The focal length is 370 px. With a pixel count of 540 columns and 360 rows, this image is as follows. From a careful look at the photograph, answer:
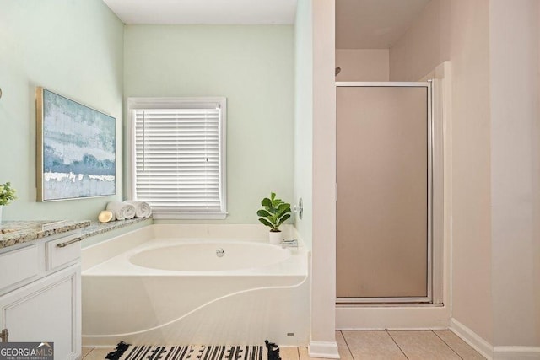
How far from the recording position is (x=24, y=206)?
203cm

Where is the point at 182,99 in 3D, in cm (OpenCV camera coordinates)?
(-82, -76, 345)

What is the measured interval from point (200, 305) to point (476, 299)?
1.70 m

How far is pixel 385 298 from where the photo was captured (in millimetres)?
2703

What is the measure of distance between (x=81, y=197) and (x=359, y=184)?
78.3 inches

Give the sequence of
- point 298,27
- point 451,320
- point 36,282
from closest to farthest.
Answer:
1. point 36,282
2. point 451,320
3. point 298,27

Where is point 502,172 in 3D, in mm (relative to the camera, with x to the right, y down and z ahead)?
(1324, -43, 2098)

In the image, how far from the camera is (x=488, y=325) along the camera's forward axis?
2.15m

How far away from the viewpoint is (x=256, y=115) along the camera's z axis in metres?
3.50

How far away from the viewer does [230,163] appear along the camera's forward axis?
11.5 feet

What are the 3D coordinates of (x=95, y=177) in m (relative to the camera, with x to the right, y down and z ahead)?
(-1.33, -0.02, 2.80)

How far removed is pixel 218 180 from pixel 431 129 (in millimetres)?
1892

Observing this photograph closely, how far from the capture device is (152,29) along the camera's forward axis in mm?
3480

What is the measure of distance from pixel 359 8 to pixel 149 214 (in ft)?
8.30

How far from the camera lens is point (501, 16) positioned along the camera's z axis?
2.09 metres

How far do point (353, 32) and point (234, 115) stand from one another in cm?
138

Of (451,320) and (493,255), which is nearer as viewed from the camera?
(493,255)

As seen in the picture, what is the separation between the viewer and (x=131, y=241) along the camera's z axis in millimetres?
3035

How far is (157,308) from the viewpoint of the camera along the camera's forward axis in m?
2.26

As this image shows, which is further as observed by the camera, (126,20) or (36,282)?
(126,20)

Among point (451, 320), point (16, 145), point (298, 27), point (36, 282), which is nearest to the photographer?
point (36, 282)

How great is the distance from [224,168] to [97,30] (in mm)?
1532

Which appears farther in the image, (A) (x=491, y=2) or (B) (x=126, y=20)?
(B) (x=126, y=20)
